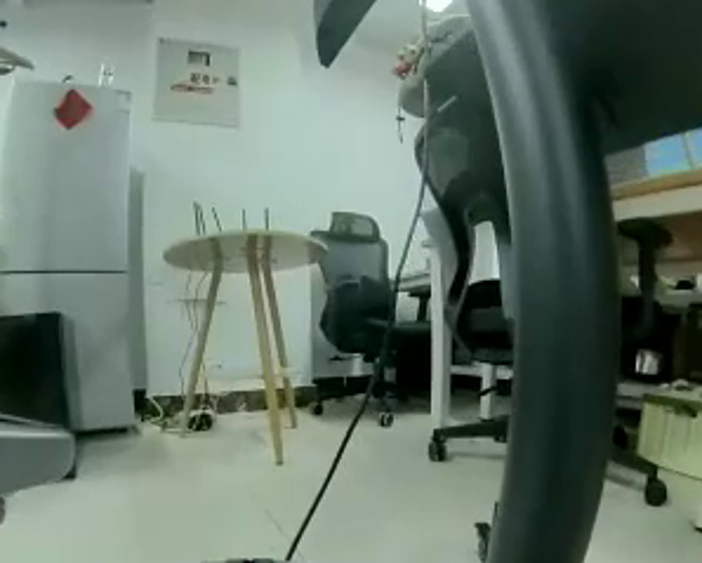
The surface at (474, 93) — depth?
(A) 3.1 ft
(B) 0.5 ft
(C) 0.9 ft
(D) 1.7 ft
A
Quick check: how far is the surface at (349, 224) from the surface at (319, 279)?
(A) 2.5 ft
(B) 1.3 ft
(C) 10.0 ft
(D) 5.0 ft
B
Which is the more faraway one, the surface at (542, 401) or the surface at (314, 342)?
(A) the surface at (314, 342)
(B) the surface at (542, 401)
A
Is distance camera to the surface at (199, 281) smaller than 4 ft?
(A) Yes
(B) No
B
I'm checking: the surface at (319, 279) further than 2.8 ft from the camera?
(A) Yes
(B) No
A
